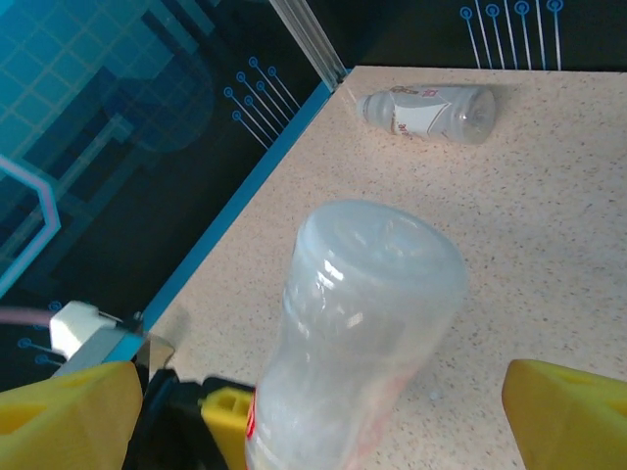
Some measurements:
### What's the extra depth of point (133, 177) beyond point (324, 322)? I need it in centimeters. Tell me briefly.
Point (133, 177) sits deeper in the scene than point (324, 322), by 50.9 centimeters.

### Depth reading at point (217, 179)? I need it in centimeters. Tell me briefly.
Along the camera's viewing axis, point (217, 179) is 72.3 centimeters out.

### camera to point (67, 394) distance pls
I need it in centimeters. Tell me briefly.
Point (67, 394) lies at roughly 7.3 centimeters from the camera.

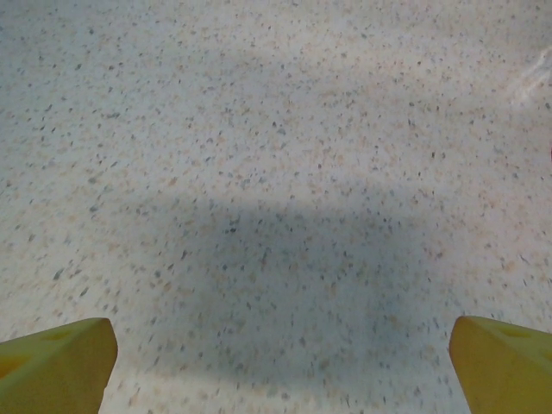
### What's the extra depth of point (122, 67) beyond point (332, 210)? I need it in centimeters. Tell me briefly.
Point (122, 67) sits deeper in the scene than point (332, 210), by 2.8 centimeters.

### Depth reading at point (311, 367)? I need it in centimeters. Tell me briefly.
Along the camera's viewing axis, point (311, 367) is 15.3 centimeters out.

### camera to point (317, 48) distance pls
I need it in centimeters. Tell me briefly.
Point (317, 48) lies at roughly 23.4 centimeters from the camera.

